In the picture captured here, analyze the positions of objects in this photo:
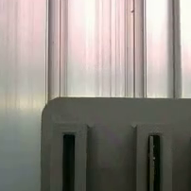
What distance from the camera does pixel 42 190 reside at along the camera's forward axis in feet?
0.593

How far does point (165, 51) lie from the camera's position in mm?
193

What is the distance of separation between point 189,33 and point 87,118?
0.224 feet

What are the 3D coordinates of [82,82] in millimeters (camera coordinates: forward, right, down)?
(192, -6, -6)

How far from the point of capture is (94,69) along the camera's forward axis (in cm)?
19.3

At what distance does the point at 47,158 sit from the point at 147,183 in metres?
0.052

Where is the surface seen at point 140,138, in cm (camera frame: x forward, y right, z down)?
(16.5, 2.0, 1.9)

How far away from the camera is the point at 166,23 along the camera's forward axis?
7.70 inches

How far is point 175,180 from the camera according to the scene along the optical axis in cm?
17.3

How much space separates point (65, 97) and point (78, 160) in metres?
0.038

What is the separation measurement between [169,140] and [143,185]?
2.3cm

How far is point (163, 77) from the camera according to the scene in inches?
7.50

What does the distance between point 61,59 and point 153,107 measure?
0.176ft

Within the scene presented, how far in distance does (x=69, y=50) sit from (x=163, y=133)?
0.067m

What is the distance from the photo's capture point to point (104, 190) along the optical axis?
0.575ft

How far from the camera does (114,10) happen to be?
0.649 ft

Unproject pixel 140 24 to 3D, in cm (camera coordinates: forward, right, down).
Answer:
(19.8, 2.3, -3.6)

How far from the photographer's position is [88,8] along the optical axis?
7.81 inches
